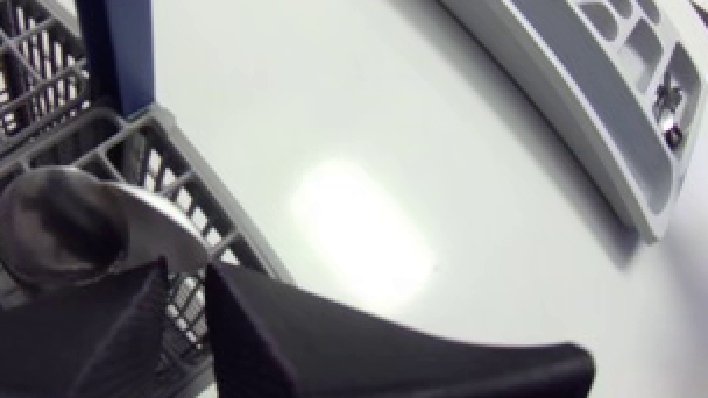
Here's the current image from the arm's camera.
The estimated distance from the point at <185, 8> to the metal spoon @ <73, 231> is 246 millimeters.
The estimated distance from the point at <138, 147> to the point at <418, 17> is 288 millimeters.
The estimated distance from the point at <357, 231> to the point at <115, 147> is 172 millimeters.
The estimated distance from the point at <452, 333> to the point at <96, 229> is 227 millimeters.
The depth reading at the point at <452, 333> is 279 millimeters.
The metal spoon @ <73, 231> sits 87 millimeters from the camera.
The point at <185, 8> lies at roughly 294 millimeters from the camera.
